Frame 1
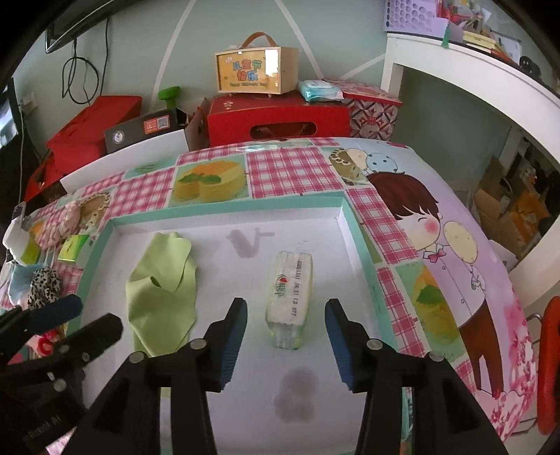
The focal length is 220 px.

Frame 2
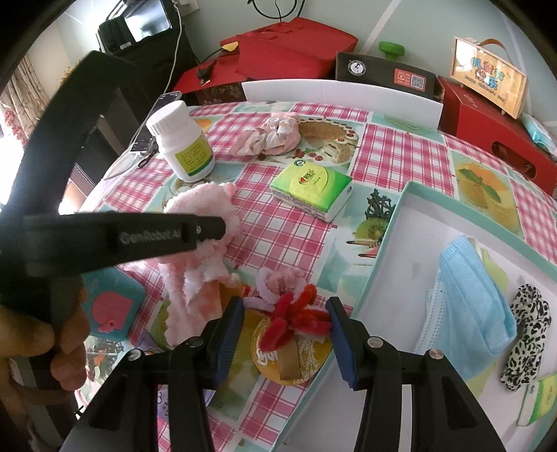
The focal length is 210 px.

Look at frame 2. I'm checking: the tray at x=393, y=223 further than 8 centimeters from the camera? Yes.
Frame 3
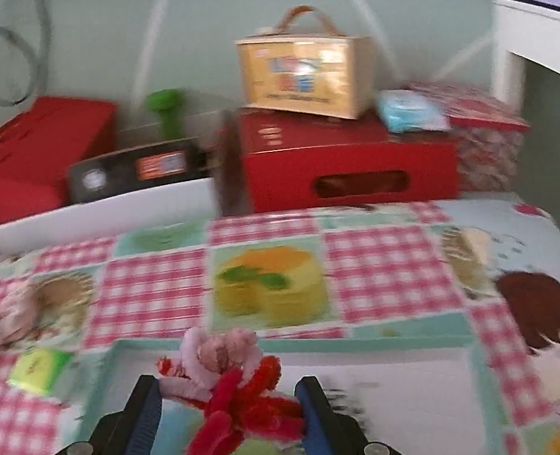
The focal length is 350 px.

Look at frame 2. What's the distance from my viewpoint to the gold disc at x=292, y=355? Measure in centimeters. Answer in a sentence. Its depth is about 11.9 centimeters.
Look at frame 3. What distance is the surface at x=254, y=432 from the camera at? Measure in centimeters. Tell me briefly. About 9.4 centimeters.
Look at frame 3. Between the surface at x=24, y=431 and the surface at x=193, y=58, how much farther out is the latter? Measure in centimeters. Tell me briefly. 42.0 centimeters farther.
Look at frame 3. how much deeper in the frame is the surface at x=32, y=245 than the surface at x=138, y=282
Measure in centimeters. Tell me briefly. 11.1 centimeters, approximately.
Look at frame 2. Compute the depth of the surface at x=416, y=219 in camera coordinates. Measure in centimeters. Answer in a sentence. Its depth is about 16.6 centimeters.
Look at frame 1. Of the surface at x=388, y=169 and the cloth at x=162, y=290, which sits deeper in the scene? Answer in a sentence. The surface at x=388, y=169 is the more distant one.
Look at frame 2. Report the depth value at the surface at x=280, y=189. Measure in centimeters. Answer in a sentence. It's roughly 18.7 centimeters from the lens.
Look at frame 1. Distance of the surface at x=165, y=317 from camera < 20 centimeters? Yes.
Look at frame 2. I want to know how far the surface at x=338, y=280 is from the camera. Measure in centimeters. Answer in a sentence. It's 15.7 centimeters away.
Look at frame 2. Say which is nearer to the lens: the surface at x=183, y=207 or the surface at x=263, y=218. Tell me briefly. The surface at x=183, y=207, I think.
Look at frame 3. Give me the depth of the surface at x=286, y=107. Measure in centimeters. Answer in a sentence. It's about 58.0 centimeters away.
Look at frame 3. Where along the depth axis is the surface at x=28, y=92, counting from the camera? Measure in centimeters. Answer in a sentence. I'd estimate 58.8 centimeters.
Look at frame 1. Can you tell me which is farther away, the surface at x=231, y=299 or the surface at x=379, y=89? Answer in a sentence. The surface at x=379, y=89 is more distant.
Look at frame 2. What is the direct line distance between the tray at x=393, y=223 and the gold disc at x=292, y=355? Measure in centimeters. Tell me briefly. Best guess: 11.7 centimeters.
